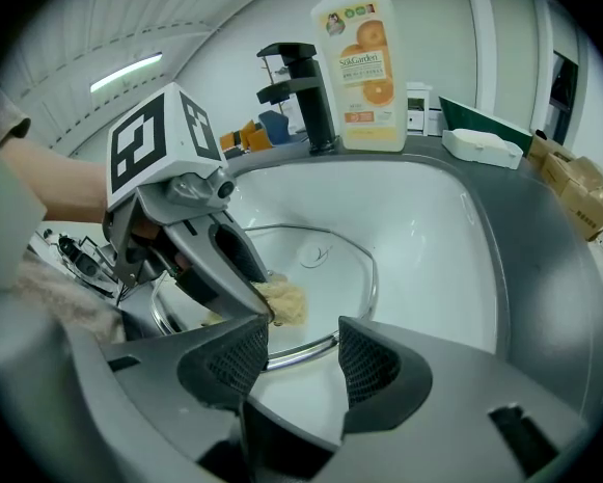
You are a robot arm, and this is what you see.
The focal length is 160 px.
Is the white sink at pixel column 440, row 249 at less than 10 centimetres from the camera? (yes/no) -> No.
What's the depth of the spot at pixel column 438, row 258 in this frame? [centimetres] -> 16.7
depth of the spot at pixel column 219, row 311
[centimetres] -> 10.3
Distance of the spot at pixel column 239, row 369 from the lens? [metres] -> 0.064
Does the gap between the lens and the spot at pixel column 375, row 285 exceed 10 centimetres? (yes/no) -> Yes.
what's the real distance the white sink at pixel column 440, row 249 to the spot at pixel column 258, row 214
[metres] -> 0.362
